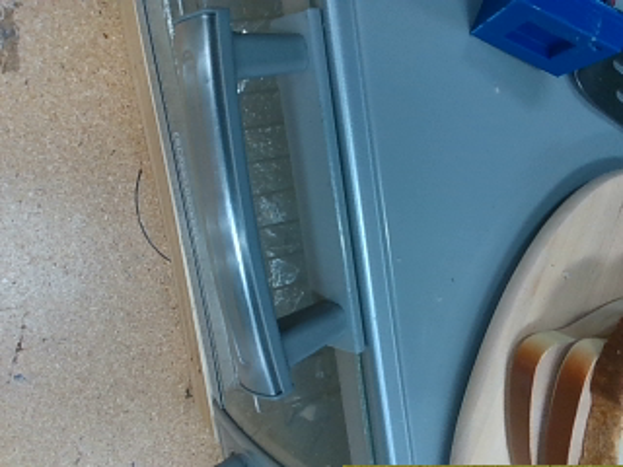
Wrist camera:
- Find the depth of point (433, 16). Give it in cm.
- Around 22.2cm.
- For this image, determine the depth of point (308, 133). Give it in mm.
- Around 222mm.
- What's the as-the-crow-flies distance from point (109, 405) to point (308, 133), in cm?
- Around 31.2cm.
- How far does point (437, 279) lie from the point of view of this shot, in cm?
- Around 23.8cm.
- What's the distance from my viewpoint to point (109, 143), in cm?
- Around 41.4cm.
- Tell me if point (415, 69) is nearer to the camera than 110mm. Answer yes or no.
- No.
